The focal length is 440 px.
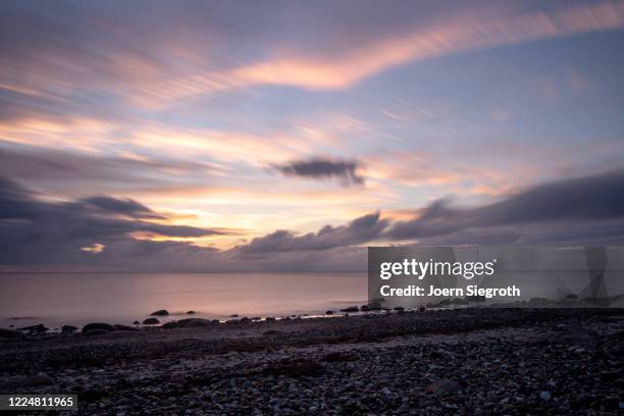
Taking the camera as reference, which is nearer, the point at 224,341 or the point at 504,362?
the point at 504,362

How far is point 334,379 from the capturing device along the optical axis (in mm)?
15188

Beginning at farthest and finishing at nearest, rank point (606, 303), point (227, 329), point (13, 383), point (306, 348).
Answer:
1. point (606, 303)
2. point (227, 329)
3. point (306, 348)
4. point (13, 383)

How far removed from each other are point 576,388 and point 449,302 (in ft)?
202

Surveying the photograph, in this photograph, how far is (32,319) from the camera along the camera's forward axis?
61.0 metres

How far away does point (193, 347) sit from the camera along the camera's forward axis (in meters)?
27.9

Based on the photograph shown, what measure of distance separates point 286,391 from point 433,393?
4571 millimetres

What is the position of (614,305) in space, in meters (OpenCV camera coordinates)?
(37.18, 11.98, 53.62)

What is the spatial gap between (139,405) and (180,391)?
69.2 inches

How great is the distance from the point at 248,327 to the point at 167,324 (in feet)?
33.9

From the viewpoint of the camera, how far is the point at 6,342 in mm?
36938

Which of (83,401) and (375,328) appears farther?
(375,328)

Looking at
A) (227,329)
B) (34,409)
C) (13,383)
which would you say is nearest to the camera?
(34,409)

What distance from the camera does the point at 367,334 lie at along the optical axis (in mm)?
29797

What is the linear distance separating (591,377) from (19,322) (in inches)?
2589

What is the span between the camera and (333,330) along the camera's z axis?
1323 inches

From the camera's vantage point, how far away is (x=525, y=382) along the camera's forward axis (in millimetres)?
12781

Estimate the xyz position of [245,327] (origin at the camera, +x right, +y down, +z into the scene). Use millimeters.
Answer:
(-6376, 11438, 41625)

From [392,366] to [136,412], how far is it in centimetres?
906

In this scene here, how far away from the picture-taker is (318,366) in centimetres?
1684

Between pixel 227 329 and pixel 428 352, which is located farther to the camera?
pixel 227 329

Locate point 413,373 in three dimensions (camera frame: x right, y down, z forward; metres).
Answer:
(3.52, 5.74, 15.12)

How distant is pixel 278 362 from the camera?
1959 centimetres
